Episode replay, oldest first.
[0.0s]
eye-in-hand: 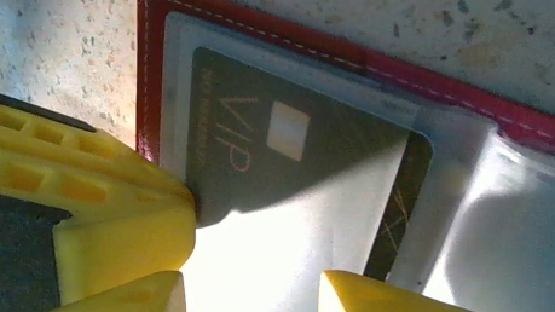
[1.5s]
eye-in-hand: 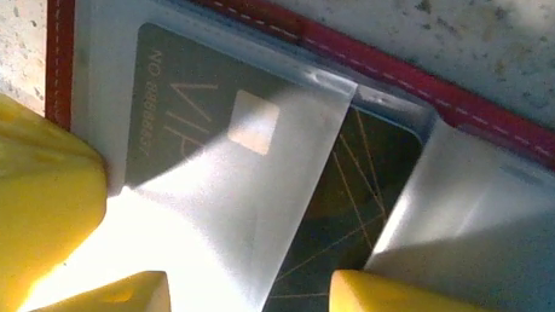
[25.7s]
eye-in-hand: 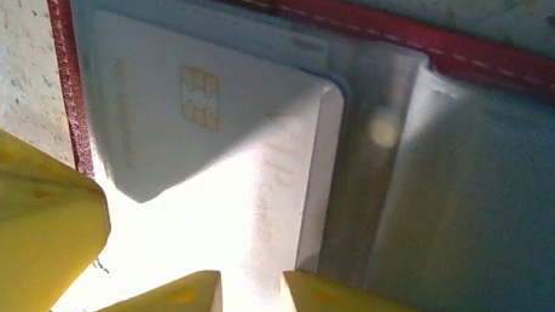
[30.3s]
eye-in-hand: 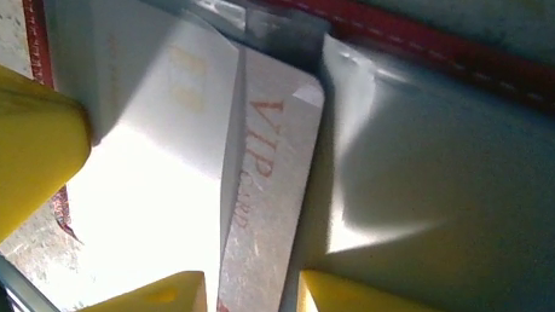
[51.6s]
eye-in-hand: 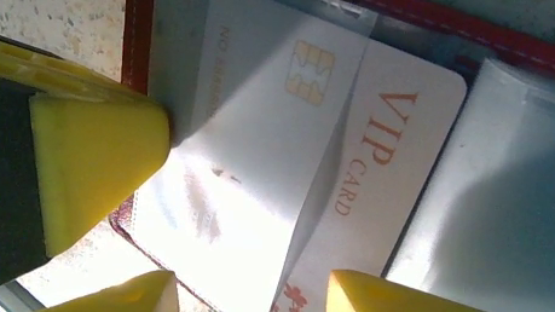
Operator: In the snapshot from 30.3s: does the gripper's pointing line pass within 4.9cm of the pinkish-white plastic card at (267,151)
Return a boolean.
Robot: true
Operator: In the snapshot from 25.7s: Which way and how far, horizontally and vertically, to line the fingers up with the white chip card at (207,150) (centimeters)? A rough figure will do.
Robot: 1cm left and 3cm up
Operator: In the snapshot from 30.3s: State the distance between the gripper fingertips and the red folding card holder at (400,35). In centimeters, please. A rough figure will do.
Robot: approximately 6cm
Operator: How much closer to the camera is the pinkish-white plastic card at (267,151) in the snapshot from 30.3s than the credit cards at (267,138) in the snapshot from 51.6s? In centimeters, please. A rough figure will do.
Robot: 2cm
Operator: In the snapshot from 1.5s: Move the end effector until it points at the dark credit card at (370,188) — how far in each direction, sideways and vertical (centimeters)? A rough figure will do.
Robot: 2cm right and 3cm up
